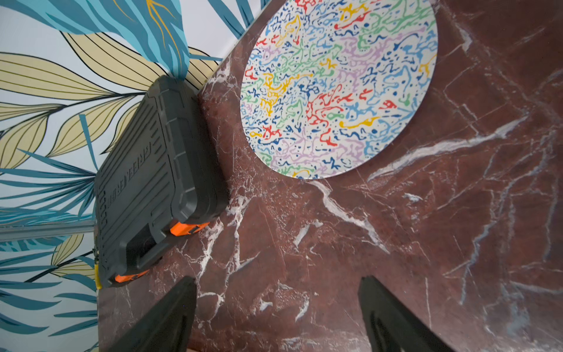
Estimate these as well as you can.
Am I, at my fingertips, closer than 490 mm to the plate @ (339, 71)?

yes

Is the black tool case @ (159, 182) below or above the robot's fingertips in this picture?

above

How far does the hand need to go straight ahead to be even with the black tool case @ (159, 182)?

~22.4 cm

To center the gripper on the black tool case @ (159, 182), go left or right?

left

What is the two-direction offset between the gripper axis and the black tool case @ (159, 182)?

left: 19.8 cm, down: 7.3 cm

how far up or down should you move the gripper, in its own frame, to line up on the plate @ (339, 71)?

up: 8.3 cm

